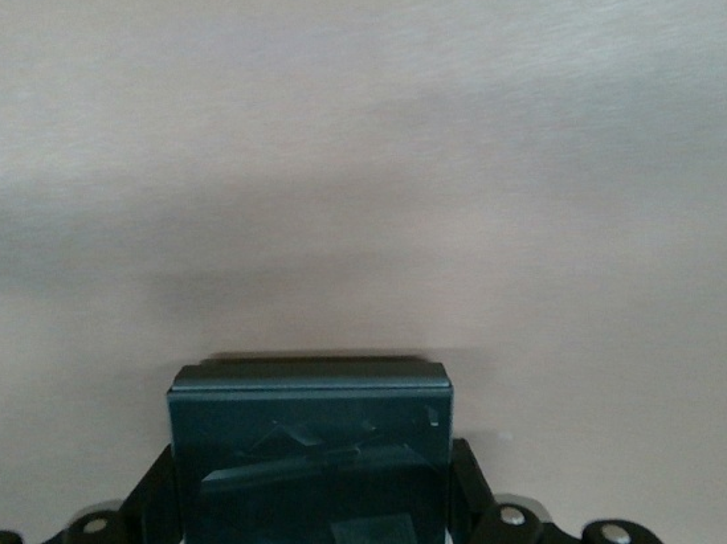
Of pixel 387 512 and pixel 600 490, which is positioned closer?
pixel 387 512

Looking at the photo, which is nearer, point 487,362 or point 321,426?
point 321,426

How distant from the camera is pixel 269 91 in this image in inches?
5.02

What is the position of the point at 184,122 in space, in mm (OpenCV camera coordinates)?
(-45, -38, 129)

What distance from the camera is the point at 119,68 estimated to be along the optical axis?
0.410 ft

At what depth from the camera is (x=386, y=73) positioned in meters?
0.128

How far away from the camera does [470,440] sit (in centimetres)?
15.3

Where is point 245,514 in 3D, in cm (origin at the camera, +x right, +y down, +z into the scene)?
(-3.0, 6.1, 12.8)

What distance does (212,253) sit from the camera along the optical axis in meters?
0.137

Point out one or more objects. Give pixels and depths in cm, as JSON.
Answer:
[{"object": "black phone", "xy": [309, 462], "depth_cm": 12.6}]

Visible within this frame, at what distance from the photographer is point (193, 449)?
0.124 meters

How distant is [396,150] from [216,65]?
0.163 feet

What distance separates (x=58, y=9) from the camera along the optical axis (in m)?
0.121

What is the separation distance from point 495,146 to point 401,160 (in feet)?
0.081

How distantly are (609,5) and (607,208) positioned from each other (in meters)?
0.050

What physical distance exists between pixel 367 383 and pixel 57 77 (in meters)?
0.108

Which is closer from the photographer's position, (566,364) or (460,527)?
(460,527)

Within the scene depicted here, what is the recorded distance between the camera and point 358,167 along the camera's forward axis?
0.436 feet
